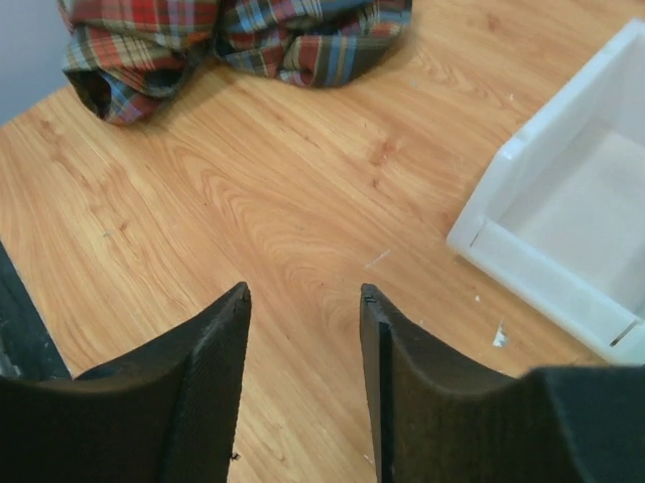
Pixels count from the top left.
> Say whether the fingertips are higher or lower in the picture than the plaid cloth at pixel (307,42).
In the picture, the fingertips appear lower than the plaid cloth at pixel (307,42).
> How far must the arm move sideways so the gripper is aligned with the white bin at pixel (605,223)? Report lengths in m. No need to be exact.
Probably 0.20 m to the right.
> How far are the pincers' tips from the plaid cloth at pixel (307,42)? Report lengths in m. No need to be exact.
The gap is 0.29 m.
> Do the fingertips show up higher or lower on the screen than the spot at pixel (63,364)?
In the image, the fingertips appear higher than the spot at pixel (63,364).
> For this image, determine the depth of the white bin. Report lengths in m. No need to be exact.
About 0.29 m from the camera.
